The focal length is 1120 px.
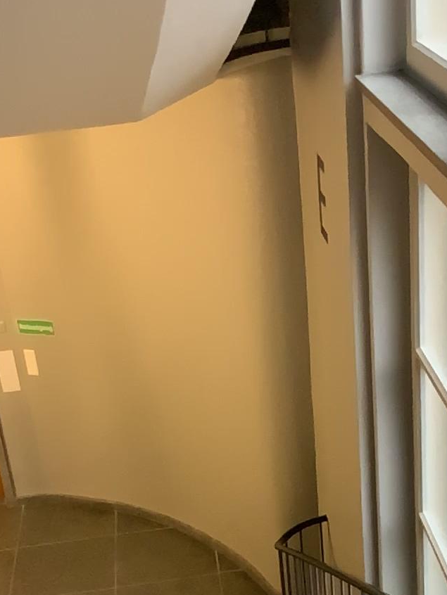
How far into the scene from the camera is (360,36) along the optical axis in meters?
4.55

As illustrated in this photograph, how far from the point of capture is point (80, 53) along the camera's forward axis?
4105 mm

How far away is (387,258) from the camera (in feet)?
15.6

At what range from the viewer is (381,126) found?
4.27 meters

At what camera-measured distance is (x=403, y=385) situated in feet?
15.5
